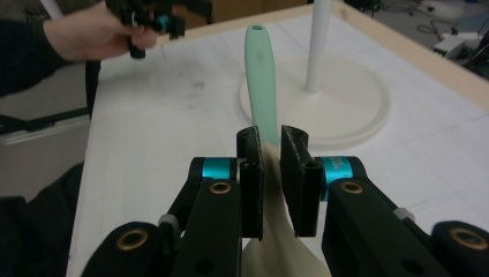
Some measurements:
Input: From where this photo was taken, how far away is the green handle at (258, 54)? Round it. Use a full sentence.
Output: From the viewpoint of this photo, the green handle at (258, 54) is 16 cm away.
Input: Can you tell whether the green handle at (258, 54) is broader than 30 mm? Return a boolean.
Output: false
